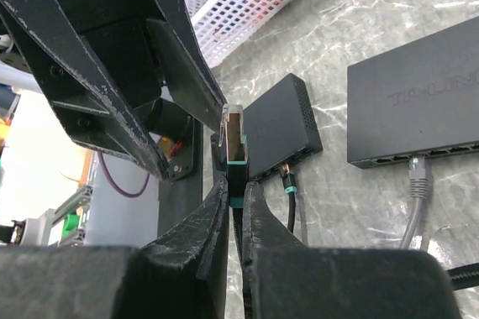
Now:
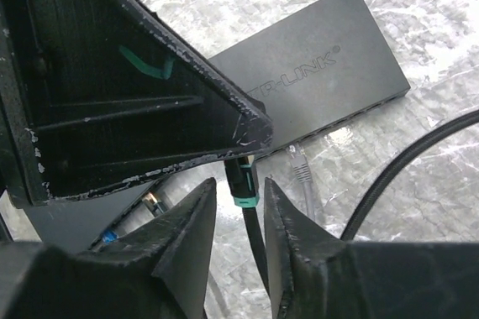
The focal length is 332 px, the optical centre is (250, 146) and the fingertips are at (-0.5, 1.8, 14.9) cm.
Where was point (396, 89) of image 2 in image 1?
out of view
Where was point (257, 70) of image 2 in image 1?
[406, 75]
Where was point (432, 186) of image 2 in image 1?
out of view
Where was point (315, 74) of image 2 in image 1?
[467, 87]
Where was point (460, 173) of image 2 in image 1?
out of view
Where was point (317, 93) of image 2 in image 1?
[461, 108]
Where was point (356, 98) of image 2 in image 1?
out of view
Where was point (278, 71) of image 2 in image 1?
[427, 79]
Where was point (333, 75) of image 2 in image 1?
out of view
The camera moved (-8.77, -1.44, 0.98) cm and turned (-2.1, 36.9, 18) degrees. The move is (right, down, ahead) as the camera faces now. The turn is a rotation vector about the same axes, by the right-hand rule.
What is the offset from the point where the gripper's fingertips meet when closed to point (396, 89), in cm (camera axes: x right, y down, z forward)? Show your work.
Same point in image 1: out of view, so can't triangulate
Depth ≈ 25.1 cm
Right of the camera = (x - centre x) × depth / focal length = (396 - 250) × 25.1 / 332 = 11.0 cm
Down from the camera = (y - centre y) × depth / focal length = (89 - 146) × 25.1 / 332 = -4.3 cm
Offset = (right, down, depth) - fingertips = (11.0, -4.3, 25.1) - (-0.5, 1.8, 14.9) = (11.5, -6.1, 10.2) cm
Between the fingers? no
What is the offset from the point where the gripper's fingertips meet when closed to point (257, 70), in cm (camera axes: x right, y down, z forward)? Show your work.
Same point in image 1: (406, 75)
Lens distortion: small
With the camera's turn undone = (406, 75) rotated by (2.1, -36.9, -18) degrees = (155, 57)
Parallax in x = 155 - 257 = -102 px
Pixels from centre = 155 - 250 = -95 px
Depth = (focal length × move right - pixels from centre × move ahead) / parallax = (332 × (-8.77) - (-95) × 0.98) / (-102) = (-2911.64 - (-93.1)) / (-102) = -2818.54 / (-102) = 27.6 cm
Right of the camera = (x - centre x) × depth / focal length = (257 - 250) × 27.6 / 332 = 0.6 cm
Down from the camera = (y - centre y) × depth / focal length = (70 - 146) × 27.6 / 332 = -6.3 cm
Offset = (right, down, depth) - fingertips = (0.6, -6.3, 27.6) - (-0.5, 1.8, 14.9) = (1.1, -8.1, 12.7) cm
Between the fingers? no
